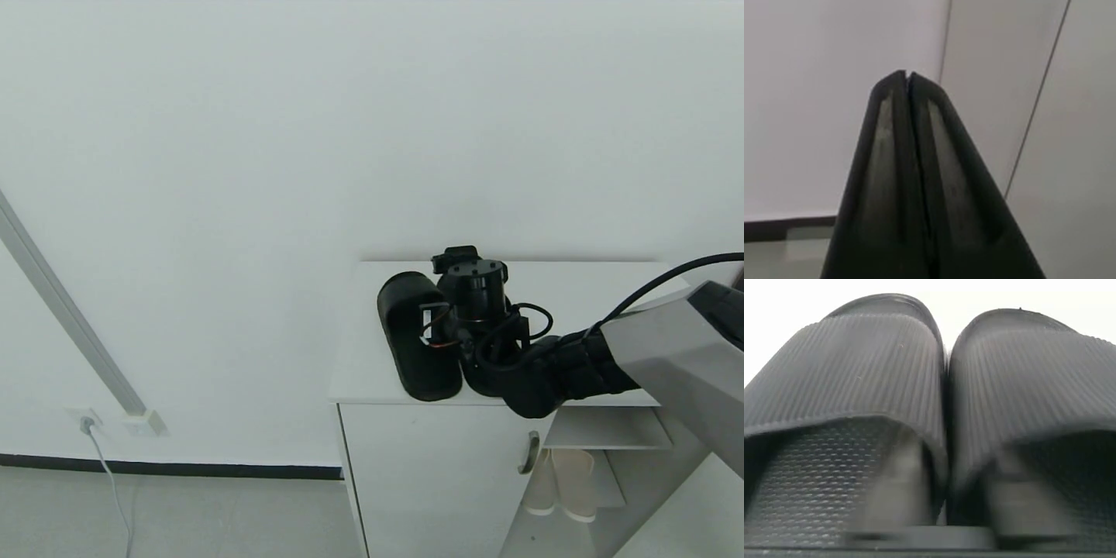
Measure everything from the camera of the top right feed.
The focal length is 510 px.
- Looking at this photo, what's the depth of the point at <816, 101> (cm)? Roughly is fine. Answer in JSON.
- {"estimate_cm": 71}
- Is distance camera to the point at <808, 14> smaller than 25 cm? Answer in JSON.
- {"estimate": false}
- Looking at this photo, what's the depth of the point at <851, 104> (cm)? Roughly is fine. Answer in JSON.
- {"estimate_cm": 73}
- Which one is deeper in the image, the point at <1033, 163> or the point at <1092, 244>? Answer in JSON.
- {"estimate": "point at <1092, 244>"}
